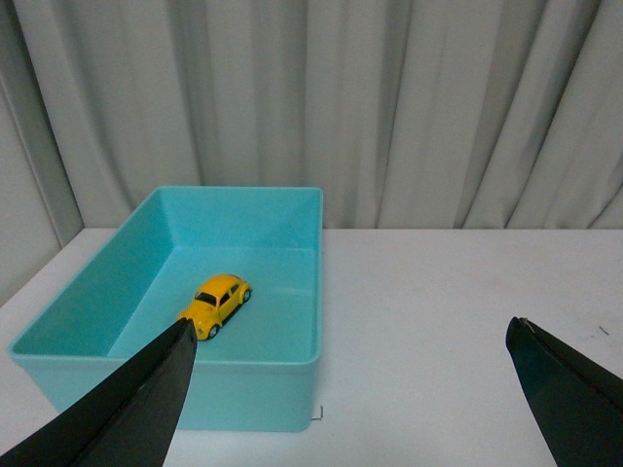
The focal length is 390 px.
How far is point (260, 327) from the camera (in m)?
0.45
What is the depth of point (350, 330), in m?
0.45
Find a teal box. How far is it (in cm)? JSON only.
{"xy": [189, 233], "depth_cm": 57.1}
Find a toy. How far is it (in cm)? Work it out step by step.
Pixel: (224, 292)
Edges: (199, 288), (230, 317)
Apparent size = √((230 − 199)² + (317 − 288)²) = 42 px
Real size ≈ 4.8 cm
Distance = focal length × real size ÷ apparent size = 390 × 4.8 ÷ 42 = 44.6 cm
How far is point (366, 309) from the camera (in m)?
0.48
